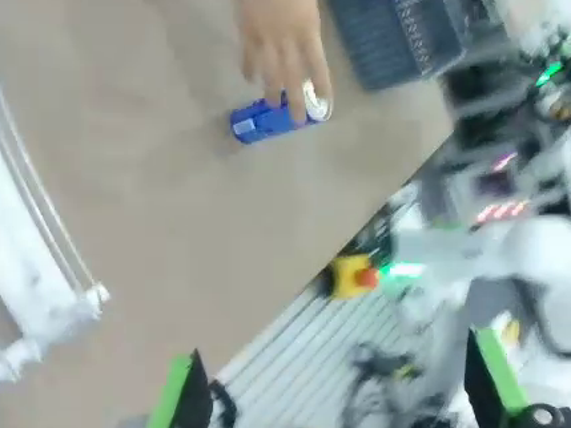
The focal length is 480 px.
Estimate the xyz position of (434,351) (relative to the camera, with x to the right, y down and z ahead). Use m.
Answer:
(0.384, 0.360, 1.175)

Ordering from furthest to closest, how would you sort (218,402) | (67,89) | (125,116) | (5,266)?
1. (218,402)
2. (125,116)
3. (67,89)
4. (5,266)

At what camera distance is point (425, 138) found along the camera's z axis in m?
0.984

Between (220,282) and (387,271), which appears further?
(387,271)

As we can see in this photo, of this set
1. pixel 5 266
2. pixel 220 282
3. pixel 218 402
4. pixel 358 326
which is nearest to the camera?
pixel 5 266

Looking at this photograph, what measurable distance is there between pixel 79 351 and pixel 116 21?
0.369 metres

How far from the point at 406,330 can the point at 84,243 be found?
816 millimetres

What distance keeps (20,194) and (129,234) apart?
0.422 ft

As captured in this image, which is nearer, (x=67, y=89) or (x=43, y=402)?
(x=43, y=402)

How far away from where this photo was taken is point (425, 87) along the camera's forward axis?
1.007 meters

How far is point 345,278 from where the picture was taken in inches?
34.80

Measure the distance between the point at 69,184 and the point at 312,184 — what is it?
1.201ft

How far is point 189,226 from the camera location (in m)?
0.562

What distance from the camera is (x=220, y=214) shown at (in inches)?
23.37

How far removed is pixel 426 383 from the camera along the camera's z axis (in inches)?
44.79

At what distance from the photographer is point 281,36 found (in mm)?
491

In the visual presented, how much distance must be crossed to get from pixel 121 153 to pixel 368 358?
0.665 metres

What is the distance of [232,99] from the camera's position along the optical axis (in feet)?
2.058

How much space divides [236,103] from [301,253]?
23.1 centimetres

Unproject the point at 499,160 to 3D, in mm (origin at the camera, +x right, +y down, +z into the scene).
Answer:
(1345, -345, 2811)

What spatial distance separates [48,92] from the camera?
1.487ft

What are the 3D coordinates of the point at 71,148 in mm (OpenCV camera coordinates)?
(-224, -68, 467)

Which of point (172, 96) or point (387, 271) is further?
point (387, 271)
